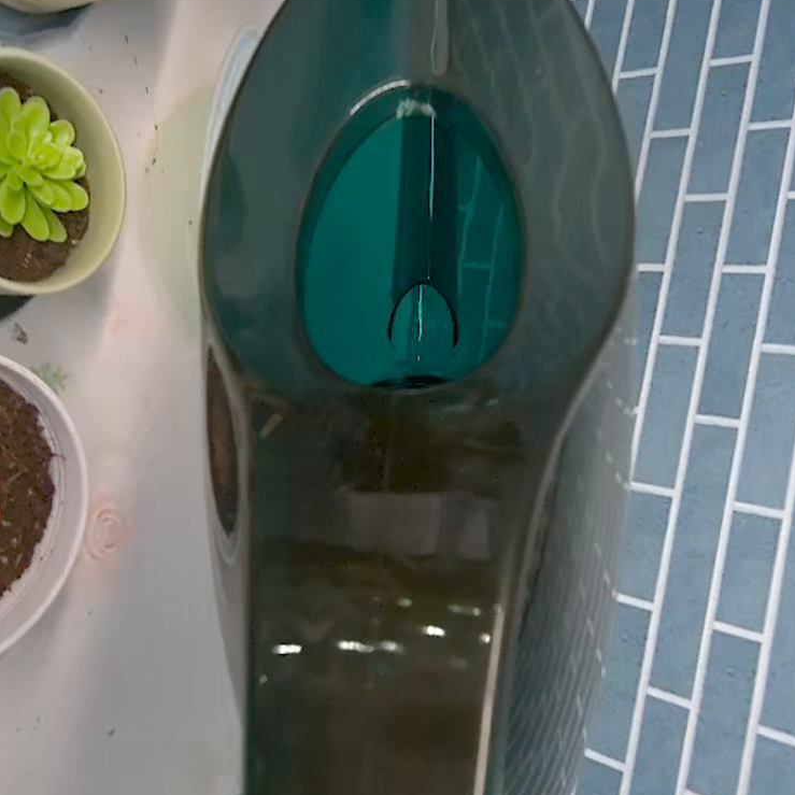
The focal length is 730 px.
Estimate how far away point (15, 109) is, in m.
0.334
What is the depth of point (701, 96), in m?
0.673
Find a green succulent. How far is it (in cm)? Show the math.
Location: (20, 166)
Edges: (10, 234), (30, 100)
Apparent size = sqrt((30 - 10)**2 + (234 - 100)**2) = 135 px
Real size ~ 5.9 cm
Distance from the camera = focal length * real size / apparent size = 730 * 5.9 / 135 = 31.9 cm
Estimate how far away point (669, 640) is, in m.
0.597
